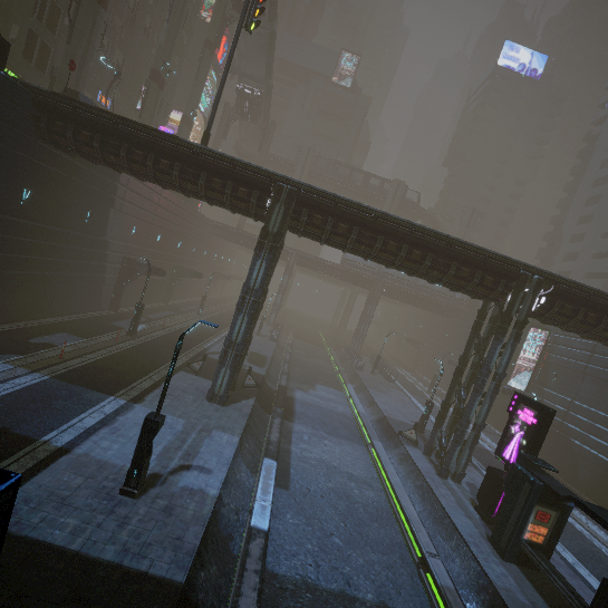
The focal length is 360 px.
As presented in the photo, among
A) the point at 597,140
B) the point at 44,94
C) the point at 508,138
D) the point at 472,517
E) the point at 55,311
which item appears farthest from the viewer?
the point at 508,138

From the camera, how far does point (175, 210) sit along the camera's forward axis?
38244mm

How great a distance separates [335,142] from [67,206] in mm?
64726

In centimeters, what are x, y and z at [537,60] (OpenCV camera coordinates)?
(4828, -5019, 7647)

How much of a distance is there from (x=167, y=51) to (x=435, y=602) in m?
45.4

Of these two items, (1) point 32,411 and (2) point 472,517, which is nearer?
(1) point 32,411

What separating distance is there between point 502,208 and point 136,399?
83.7 meters

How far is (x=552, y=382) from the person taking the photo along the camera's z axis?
32.0 meters

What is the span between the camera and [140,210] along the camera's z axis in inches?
1215

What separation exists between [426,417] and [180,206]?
3216 centimetres

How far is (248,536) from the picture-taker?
426 inches

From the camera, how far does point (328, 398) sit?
102ft

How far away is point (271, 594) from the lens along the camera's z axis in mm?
9885

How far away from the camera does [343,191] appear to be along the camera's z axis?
219ft

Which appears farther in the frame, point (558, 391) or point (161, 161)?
point (558, 391)

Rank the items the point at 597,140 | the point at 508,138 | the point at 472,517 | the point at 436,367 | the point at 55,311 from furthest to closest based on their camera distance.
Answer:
1. the point at 508,138
2. the point at 597,140
3. the point at 436,367
4. the point at 55,311
5. the point at 472,517

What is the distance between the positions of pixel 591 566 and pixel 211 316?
4025cm

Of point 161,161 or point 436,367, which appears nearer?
point 161,161

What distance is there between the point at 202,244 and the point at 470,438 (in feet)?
143

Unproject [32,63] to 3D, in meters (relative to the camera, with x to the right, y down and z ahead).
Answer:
(-20.70, -18.33, 28.23)

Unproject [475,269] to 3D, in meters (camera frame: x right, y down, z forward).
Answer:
(8.92, -1.76, 18.63)

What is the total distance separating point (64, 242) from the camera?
22804 mm

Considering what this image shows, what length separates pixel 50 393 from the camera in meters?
14.5
